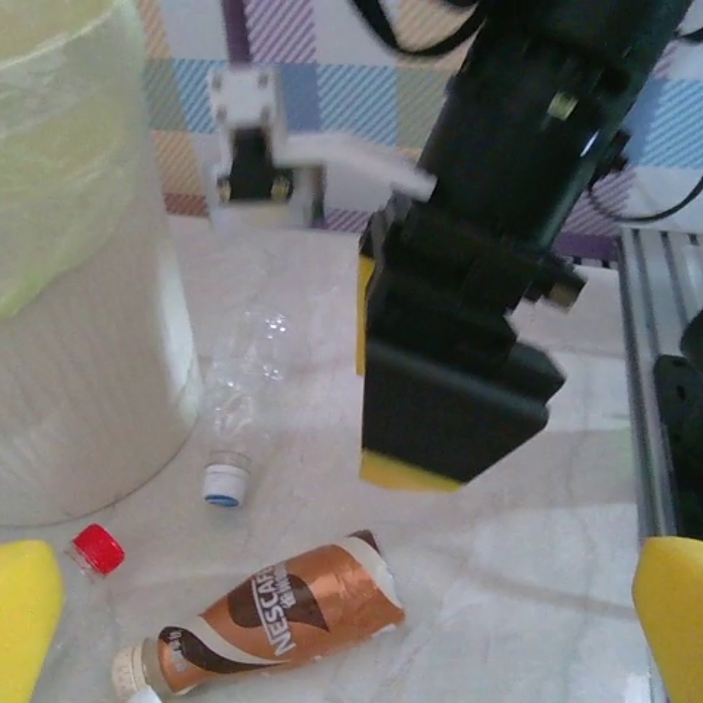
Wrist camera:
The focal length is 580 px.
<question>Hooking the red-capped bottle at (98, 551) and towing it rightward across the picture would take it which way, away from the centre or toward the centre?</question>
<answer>Toward the centre.</answer>
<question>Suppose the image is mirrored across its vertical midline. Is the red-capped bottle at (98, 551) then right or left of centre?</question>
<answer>Right.</answer>
